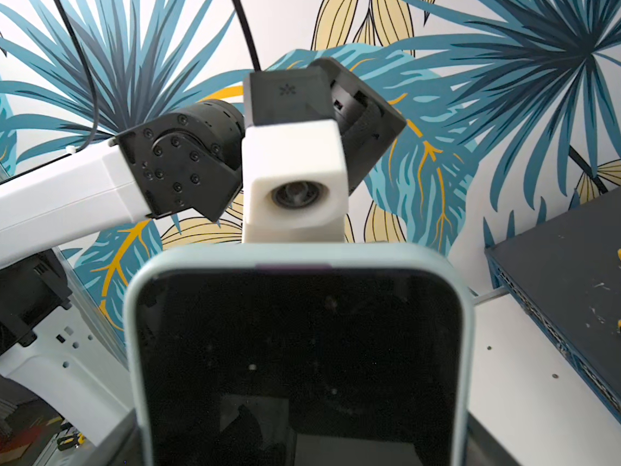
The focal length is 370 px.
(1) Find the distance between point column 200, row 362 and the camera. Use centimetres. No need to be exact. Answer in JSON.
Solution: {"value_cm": 8}
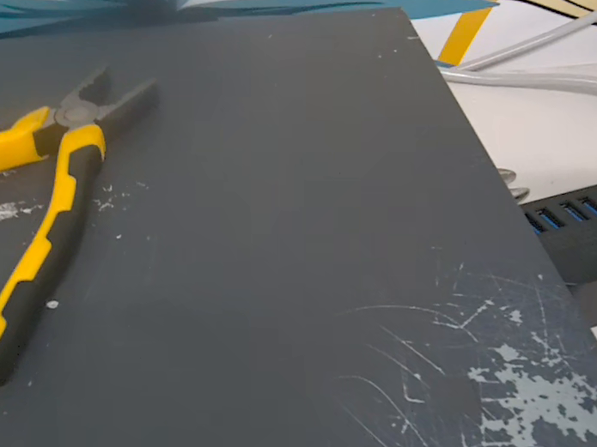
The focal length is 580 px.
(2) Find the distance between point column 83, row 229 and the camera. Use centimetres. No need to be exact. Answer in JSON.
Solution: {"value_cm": 23}
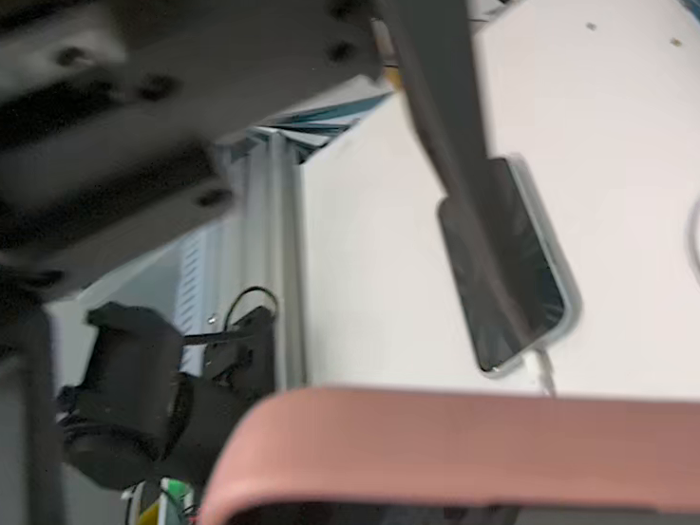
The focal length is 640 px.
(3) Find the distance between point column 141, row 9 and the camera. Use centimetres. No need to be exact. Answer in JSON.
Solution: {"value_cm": 13}
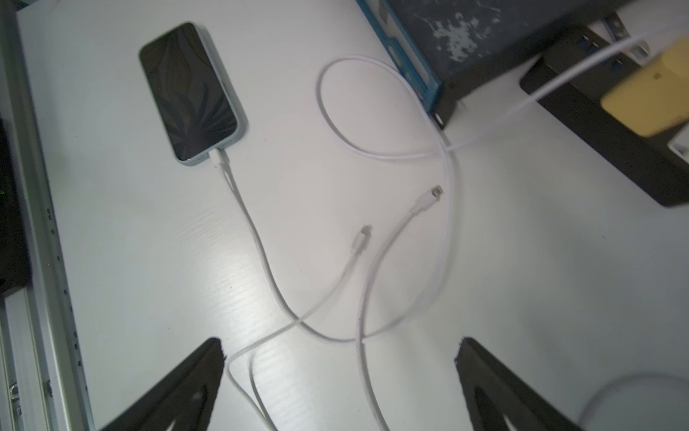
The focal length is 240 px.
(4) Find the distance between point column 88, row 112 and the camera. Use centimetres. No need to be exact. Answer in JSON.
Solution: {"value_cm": 27}
